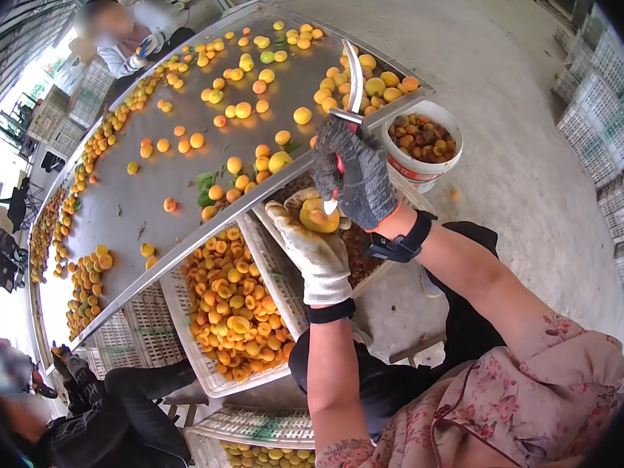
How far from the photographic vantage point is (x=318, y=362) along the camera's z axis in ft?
0.94

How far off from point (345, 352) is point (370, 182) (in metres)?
0.23

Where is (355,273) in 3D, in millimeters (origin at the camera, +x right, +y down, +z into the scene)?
(139, 126, 755)

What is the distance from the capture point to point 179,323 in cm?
60.4

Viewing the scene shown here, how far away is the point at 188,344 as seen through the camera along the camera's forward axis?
58.5 centimetres

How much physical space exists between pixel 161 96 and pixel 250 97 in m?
0.48

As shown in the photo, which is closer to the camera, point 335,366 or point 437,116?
point 335,366

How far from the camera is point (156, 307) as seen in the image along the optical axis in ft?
2.65

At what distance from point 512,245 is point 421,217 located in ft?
2.61

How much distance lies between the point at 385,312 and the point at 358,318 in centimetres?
9.5

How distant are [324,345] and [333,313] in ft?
0.15

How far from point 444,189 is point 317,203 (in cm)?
72.0

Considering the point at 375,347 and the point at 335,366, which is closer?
the point at 335,366

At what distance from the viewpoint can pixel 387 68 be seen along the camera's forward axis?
48.4 centimetres

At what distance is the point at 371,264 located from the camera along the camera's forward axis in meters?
0.74

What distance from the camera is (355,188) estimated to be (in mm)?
226

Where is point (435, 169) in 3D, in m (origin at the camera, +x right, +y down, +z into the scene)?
(0.357, -0.180, 0.608)

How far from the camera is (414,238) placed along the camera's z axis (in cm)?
25.3

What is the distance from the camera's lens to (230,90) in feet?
2.12

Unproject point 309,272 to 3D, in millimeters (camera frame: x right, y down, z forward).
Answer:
(-3, 46, 287)
